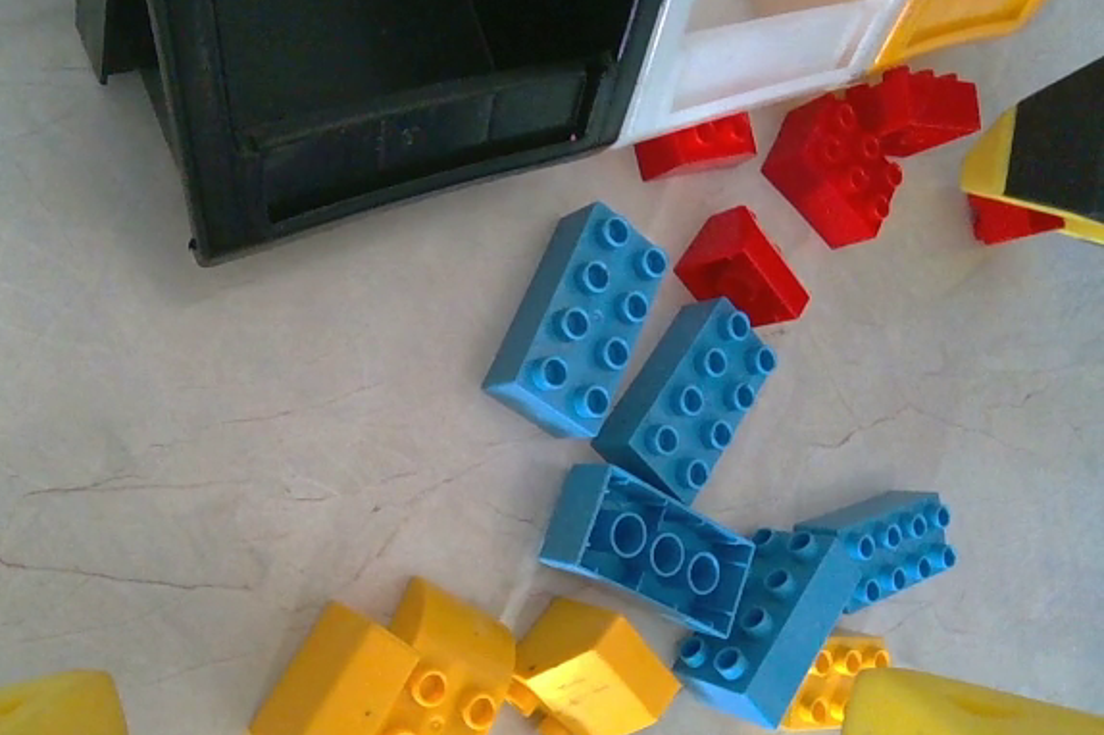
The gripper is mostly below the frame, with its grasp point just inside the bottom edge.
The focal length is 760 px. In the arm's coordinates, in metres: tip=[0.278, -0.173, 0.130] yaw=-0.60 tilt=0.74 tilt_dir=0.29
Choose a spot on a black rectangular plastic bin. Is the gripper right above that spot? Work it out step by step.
Black rectangular plastic bin: pixel (324, 89)
Going straight down, the gripper lands at: (261, 602)
Error right in the picture ~ 0.013 m
Error up in the picture ~ 0.136 m
Picture right, in the arm's axes = (cos(yaw), sin(yaw)) = (cos(-0.60), sin(-0.60)) = (0.825, -0.565)
Picture up, in the arm's axes = (-sin(yaw), cos(yaw)) = (0.565, 0.825)
Move = error right * picture right + error up * picture up = 0.013 * (0.825, -0.565) + 0.136 * (0.565, 0.825) = (0.088, 0.105) m
Goal = tip + move = (0.278, -0.173) + (0.088, 0.105) = (0.366, -0.068) m
Length of the move = sqrt(0.088**2 + 0.105**2) = 0.137 m
Lined up (within 0.02 m)? 0.137 >= 0.02, so no
